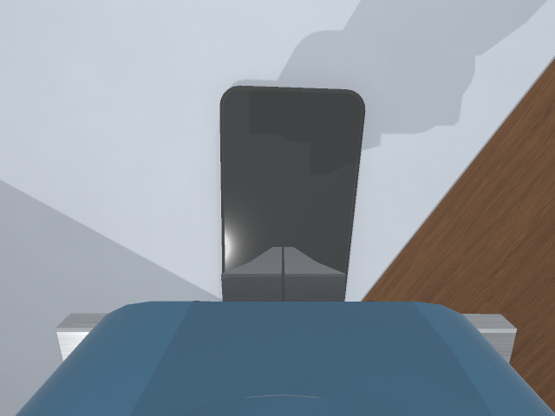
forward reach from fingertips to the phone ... 5.2cm
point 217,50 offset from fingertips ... 3.1cm to the left, 7.8cm up, 6.0cm forward
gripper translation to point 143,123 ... 7.1cm to the left, 4.5cm up, 6.2cm forward
